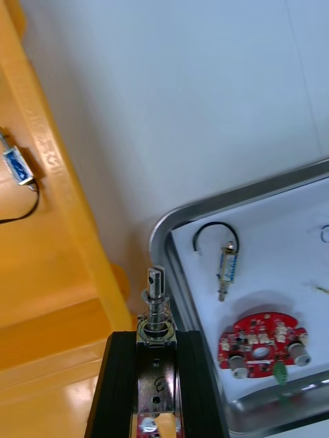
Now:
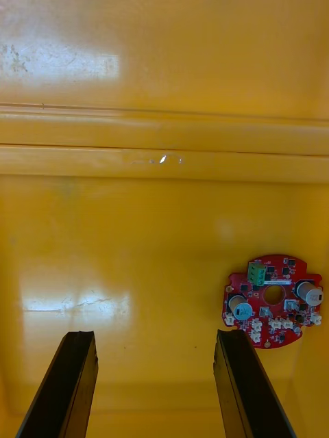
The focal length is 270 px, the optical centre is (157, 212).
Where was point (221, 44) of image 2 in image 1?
out of view
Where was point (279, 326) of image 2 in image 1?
out of view
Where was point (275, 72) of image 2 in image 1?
[39, 286]
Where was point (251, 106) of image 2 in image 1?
[36, 310]
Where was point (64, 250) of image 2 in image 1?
out of view
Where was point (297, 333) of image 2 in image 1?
out of view
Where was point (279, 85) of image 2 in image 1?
[46, 292]
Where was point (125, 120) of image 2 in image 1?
out of view
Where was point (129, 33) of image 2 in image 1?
out of view
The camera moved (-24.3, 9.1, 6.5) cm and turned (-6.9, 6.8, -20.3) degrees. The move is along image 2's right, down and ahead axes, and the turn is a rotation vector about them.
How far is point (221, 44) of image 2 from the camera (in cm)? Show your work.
In image 1: out of view, so can't triangulate
Estimated depth ≈ 18.0 cm
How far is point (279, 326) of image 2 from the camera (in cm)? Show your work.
In image 1: out of view, so can't triangulate
Estimated depth ≈ 24.2 cm
